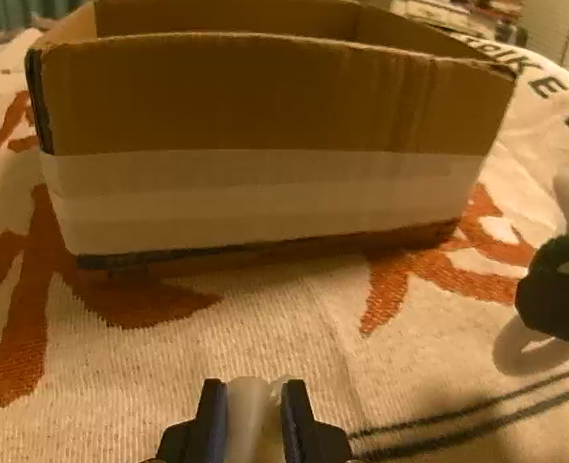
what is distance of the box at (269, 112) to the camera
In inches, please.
5.5 inches

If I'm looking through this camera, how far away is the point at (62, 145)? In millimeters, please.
123 millimeters

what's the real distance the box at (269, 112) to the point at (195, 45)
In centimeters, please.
3.5 centimeters

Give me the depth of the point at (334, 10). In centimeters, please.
29.6 centimeters

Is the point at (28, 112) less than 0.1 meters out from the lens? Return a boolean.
false

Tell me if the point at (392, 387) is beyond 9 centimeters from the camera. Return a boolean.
true

